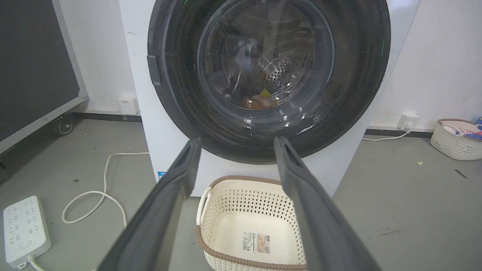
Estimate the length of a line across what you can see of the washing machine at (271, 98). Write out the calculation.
True size ≈ 60.4 cm
Endpoints: (137, 98), (380, 98)
Apparent size = 380 - 137 = 243 px
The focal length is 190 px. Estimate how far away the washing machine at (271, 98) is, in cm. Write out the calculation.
Distance from the camera = focal length · true size / apparent size = 190 · 60.4 / 243 = 47.2 cm
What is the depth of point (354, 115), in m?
0.43
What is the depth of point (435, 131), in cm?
106.2
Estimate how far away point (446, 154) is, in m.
1.01
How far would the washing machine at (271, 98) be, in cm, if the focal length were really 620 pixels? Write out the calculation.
Distance from the camera = focal length · true size / apparent size = 620 · 60.4 / 243 = 154.1 cm
